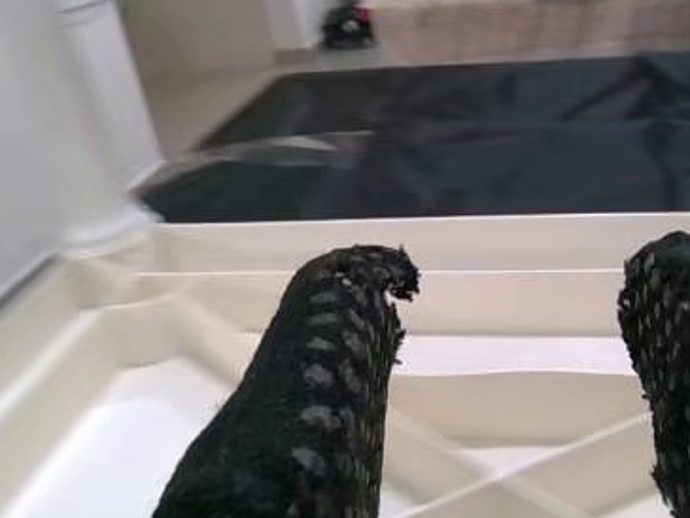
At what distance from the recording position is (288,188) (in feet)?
1.77

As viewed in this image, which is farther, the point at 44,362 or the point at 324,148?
the point at 324,148

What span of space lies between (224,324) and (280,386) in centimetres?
29.9

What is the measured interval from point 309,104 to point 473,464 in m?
0.52

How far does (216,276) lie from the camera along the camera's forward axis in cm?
38.7

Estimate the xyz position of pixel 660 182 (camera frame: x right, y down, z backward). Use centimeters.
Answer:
(19.5, -4.7, -45.2)

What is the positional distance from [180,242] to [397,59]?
76.3 centimetres

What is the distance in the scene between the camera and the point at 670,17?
965 millimetres

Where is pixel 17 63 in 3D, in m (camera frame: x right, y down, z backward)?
(-0.155, -0.094, -0.383)

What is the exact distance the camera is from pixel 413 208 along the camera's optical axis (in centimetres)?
47.5

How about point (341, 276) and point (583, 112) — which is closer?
point (341, 276)

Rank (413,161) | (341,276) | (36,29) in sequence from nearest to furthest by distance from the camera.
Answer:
1. (341,276)
2. (36,29)
3. (413,161)

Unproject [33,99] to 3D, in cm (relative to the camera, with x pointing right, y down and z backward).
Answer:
(-15.2, -7.9, -39.3)

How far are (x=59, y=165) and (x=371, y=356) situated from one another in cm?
36.5

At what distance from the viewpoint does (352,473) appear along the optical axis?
0.07m

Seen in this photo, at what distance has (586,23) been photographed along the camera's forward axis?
100.4 cm

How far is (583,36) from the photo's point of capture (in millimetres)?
1016

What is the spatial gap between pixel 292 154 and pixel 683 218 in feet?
1.08

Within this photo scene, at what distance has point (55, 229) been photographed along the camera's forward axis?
1.407 feet

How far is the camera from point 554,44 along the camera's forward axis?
1.03m

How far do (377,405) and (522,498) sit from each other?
16.5 centimetres

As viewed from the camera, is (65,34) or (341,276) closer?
(341,276)

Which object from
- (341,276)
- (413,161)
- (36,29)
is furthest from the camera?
(413,161)
